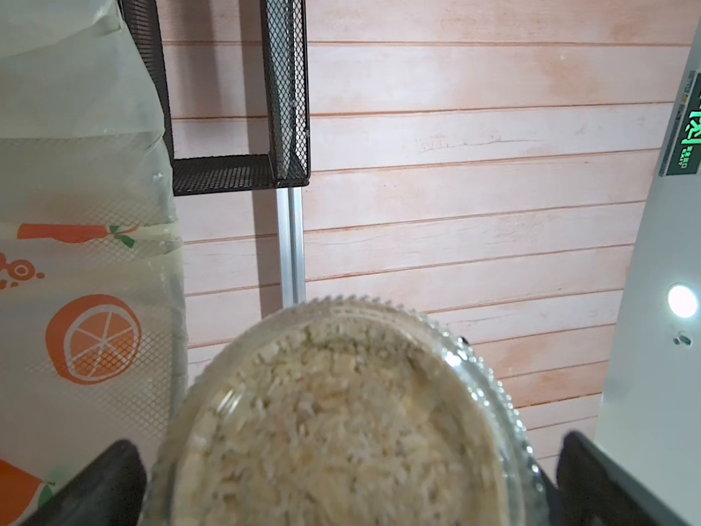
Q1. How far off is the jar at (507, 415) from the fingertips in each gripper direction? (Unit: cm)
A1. right: 3.0 centimetres, up: 2.0 centimetres and back: 0.7 centimetres

